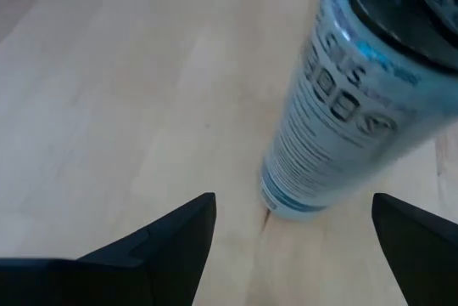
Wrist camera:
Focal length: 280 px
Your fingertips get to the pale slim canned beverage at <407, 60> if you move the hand 0.024 meters right, 0.054 meters up and 0.027 meters back.
